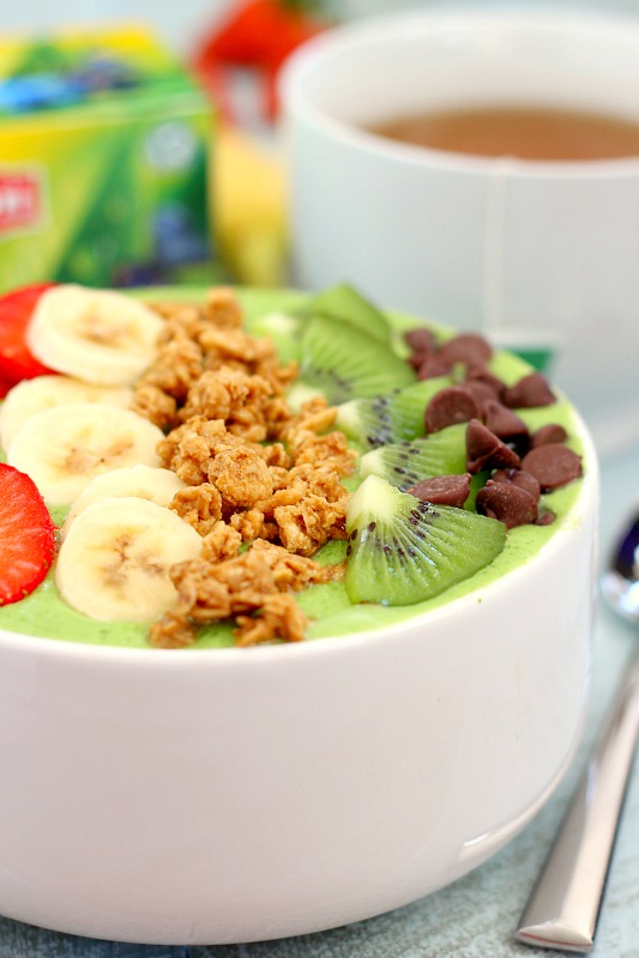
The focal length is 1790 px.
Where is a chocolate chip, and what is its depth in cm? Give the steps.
Position in the image: (442, 490)
Opposite edges: (407, 491), (469, 489)
Size in pixels = √((469 - 407)² + (491 - 489)²) = 62 px
Real size ≈ 1.2 cm
Depth = focal length · real size / size in pixels = 1790 · 1.2 / 62 = 34.6 cm
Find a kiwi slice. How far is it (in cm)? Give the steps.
Position in the image: (411, 545)
Opposite edges: (348, 546), (502, 545)
Size in pixels = √((502 - 348)² + (546 - 545)²) = 154 px
Real size ≈ 2.9 cm
Depth = focal length · real size / size in pixels = 1790 · 2.9 / 154 = 33.7 cm
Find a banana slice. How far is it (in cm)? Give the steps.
Position in the image: (80, 447)
Opposite edges: (7, 461), (161, 430)
Size in pixels = √((161 - 7)² + (461 - 430)²) = 157 px
Real size ≈ 3.2 cm
Depth = focal length · real size / size in pixels = 1790 · 3.2 / 157 = 36.5 cm
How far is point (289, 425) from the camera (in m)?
0.377
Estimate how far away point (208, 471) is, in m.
0.347
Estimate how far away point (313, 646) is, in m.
0.307
